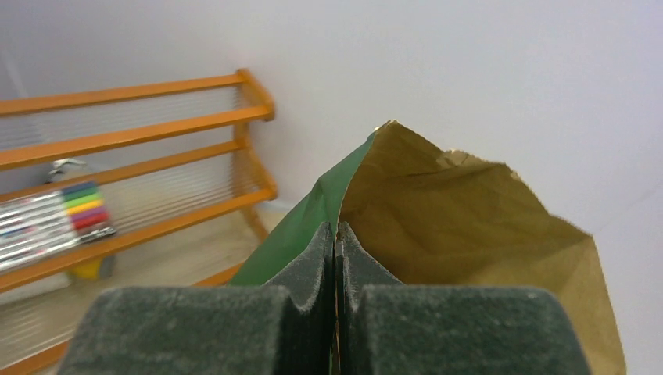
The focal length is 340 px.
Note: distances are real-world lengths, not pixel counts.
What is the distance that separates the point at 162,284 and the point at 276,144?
1.028ft

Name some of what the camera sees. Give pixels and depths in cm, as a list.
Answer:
- paper bag (438,211): 20.6 cm

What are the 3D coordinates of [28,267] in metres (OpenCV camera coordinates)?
(-0.359, 0.088, 0.387)

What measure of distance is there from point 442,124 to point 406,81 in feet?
0.340

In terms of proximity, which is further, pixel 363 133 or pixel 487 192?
pixel 363 133

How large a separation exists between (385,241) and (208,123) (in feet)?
1.054

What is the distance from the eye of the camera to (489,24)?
1.488ft

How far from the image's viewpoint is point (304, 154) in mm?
643

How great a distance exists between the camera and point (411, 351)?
0.031 metres

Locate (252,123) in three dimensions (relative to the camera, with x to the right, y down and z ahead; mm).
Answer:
(-152, -121, 601)

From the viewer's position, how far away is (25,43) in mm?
514

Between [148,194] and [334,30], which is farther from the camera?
[148,194]

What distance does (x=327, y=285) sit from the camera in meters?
0.084

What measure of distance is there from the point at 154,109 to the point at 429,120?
47.0cm

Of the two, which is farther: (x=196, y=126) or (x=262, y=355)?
(x=196, y=126)

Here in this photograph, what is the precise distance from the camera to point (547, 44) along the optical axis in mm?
442

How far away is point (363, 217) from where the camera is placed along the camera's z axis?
0.695 feet

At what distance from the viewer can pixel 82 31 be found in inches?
19.47
